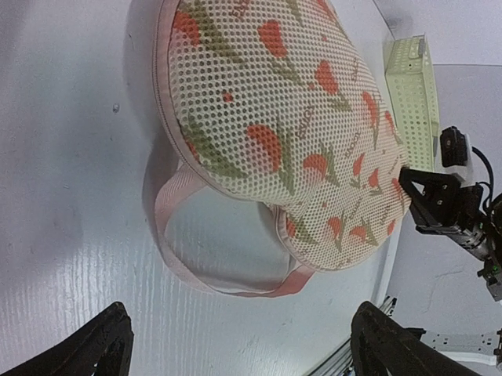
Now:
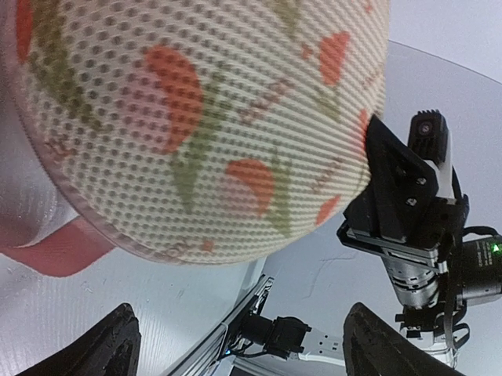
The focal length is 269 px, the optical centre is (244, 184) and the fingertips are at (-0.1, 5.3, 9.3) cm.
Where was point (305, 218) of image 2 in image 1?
[382, 235]
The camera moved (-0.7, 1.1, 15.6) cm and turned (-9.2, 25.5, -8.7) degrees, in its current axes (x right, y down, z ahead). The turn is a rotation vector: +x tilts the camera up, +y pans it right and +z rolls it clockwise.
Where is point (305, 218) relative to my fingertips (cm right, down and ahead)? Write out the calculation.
In image 1: (382, 235)
Lens distortion: too large to triangulate
Estimated depth: about 12.1 cm
Right of the camera = (x - centre x) * depth / focal length = (305 - 244) * 12.1 / 269 = 2.7 cm
Down from the camera = (y - centre y) * depth / focal length = (218 - 184) * 12.1 / 269 = 1.5 cm
Offset = (right, down, depth) - fingertips = (2.7, 1.5, 12.1) - (-0.1, 5.3, 9.3) = (2.8, -3.8, 2.8) cm
Between the fingers? no
